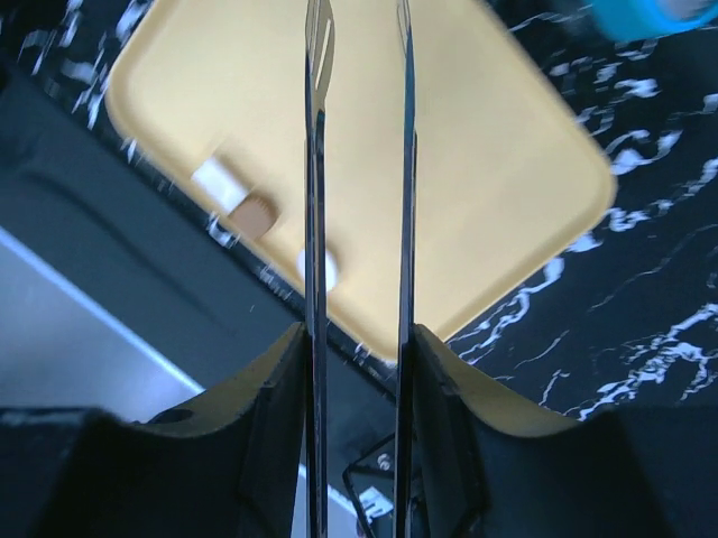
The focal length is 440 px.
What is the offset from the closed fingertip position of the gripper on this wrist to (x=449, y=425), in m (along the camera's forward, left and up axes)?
(-0.068, -0.018, -0.009)

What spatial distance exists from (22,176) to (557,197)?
399mm

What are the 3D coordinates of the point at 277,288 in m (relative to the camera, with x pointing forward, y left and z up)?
(0.359, 0.070, -0.012)

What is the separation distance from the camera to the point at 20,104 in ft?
1.02

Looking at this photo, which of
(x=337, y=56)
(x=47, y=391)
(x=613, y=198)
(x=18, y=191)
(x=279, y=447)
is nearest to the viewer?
(x=279, y=447)

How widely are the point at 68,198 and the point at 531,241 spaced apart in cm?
35.5

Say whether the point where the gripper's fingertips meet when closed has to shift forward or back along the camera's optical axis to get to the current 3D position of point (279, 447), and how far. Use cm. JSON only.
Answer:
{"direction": "back", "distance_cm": 5.4}

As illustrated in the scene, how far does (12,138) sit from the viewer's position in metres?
0.32

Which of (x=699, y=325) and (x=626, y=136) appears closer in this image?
(x=626, y=136)

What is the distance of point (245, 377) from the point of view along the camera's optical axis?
3.78 inches

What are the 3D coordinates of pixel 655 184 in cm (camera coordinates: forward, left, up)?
(30.6, -20.6, 6.3)

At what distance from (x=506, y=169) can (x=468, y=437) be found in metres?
0.27

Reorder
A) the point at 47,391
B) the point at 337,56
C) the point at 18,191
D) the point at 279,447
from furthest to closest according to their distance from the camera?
the point at 47,391
the point at 18,191
the point at 337,56
the point at 279,447

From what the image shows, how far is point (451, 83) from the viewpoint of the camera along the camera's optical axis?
0.29 meters

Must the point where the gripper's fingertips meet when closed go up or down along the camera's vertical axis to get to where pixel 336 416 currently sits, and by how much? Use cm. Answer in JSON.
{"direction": "down", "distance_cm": 11.2}

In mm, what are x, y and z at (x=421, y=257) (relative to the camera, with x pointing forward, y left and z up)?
(337, -44, 13)

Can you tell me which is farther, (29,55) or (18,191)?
(18,191)

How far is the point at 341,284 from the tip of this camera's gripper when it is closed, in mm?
202

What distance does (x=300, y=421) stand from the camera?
12.2 cm

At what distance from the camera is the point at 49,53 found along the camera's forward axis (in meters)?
0.30

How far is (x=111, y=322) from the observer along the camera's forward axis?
38.0 centimetres

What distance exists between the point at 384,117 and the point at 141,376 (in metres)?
0.31

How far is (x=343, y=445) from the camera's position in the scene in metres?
0.42

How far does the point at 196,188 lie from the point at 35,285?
0.592ft

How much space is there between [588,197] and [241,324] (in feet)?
0.94

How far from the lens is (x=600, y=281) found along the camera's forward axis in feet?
1.11
